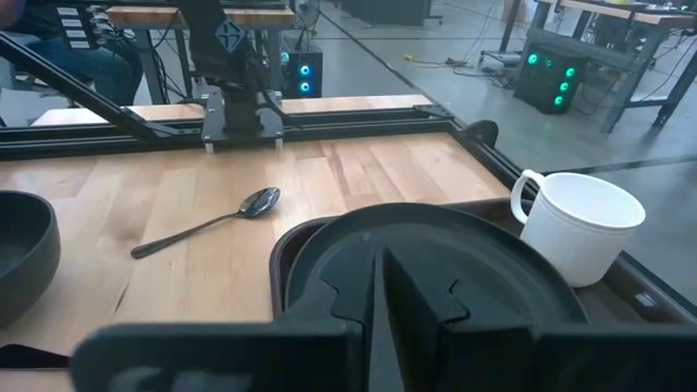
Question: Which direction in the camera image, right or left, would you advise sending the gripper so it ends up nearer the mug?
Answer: right

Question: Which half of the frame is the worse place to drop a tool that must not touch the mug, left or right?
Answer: right

